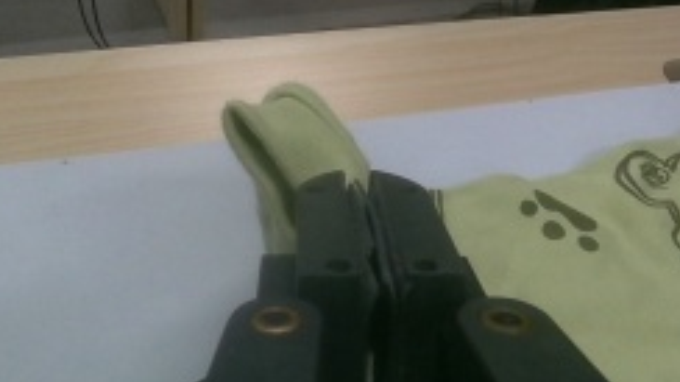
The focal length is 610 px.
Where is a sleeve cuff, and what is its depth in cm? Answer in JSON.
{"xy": [294, 132], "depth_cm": 14.3}
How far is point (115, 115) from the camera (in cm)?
26.5
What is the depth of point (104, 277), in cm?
18.1
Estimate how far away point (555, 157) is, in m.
0.248
